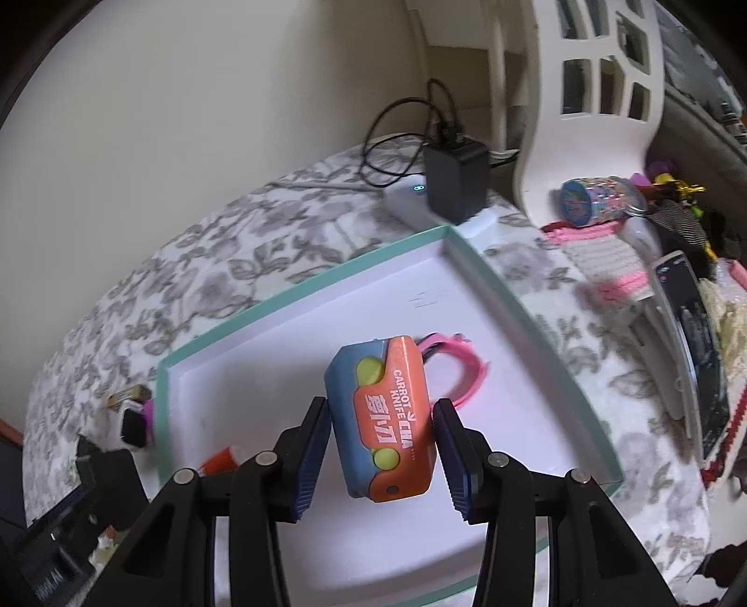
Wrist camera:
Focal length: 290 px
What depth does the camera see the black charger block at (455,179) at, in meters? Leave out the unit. 0.187
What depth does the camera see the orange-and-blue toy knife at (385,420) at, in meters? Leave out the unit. 0.109
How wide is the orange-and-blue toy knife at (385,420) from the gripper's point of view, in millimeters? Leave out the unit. 40
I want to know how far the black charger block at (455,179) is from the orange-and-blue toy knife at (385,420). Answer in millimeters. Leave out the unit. 175
